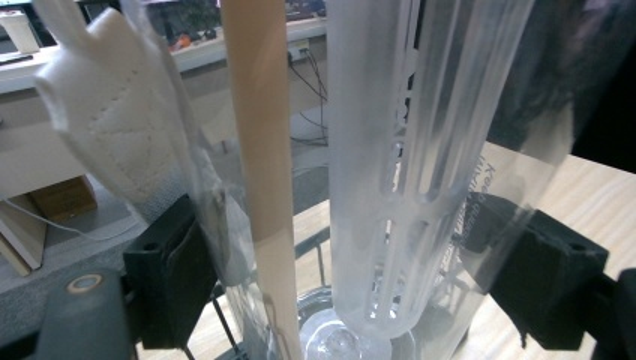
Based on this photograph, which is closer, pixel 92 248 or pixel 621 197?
pixel 621 197

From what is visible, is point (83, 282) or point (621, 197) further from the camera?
point (621, 197)

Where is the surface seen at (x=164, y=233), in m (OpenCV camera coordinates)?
(-0.034, 0.012, 0.072)

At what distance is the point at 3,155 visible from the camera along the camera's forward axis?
44.84 inches

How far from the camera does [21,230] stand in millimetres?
1283

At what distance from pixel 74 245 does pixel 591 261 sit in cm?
175.6

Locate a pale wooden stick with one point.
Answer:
[263,150]

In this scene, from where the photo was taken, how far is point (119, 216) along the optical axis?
5.113ft

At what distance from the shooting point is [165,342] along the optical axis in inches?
2.79

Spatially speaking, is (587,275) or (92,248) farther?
(92,248)

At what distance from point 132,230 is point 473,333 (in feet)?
5.048

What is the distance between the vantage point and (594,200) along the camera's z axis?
0.402 metres

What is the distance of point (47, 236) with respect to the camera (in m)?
1.464

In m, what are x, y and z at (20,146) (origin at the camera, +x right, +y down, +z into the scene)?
(-1.065, -0.122, 1.156)

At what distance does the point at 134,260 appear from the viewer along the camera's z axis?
0.064m

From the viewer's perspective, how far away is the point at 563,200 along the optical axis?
408 mm

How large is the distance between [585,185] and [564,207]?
6.7 cm

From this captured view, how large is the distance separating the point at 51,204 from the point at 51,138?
500 millimetres
